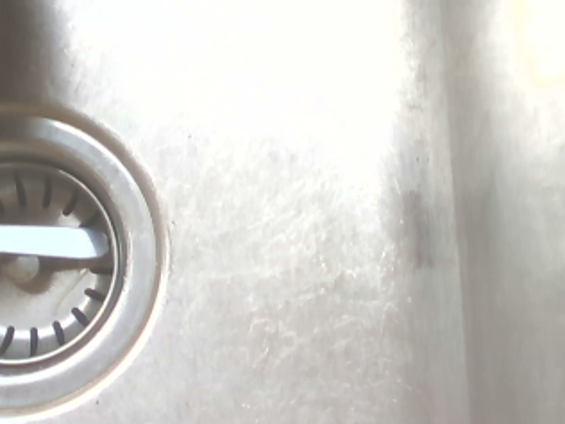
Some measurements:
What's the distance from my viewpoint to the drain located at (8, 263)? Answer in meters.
0.425
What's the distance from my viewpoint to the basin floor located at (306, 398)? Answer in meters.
0.418
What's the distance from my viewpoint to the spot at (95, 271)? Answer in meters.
0.424
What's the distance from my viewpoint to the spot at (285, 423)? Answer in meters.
0.418
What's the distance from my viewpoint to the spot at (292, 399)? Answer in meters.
0.419
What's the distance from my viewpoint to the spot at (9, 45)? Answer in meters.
0.427
